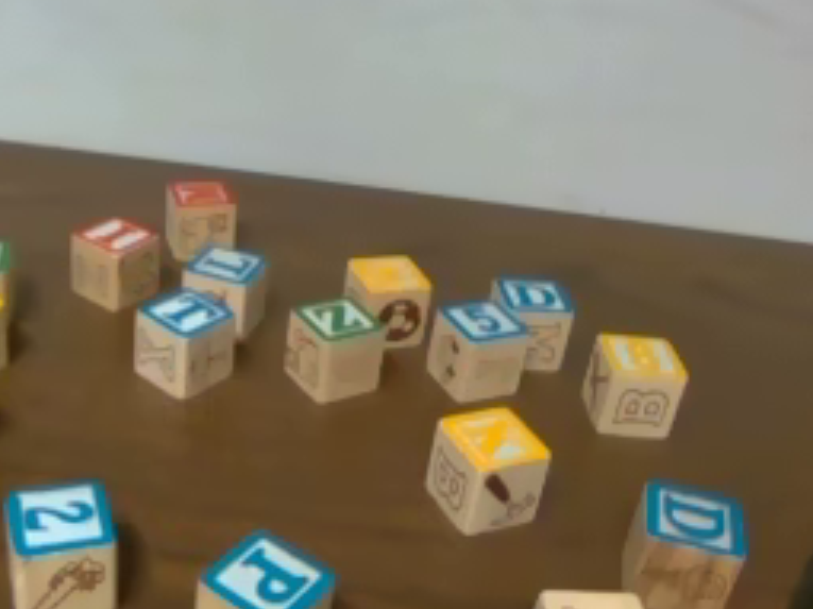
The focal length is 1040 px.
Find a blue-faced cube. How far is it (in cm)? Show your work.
Position in the image: (687, 540)
Edge pixels: (630, 538), (741, 566)
Size in the image = sqrt((741 - 630)^2 + (566 - 538)^2) = 114 px
True size: about 3.4 cm
Distance = focal length * true size / size in the image = 1040 * 3.4 / 114 = 31.0 cm
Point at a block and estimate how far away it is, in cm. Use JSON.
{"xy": [269, 588], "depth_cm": 29.3}
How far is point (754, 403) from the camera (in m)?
0.453
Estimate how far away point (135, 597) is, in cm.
32.8
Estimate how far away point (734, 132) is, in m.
0.574
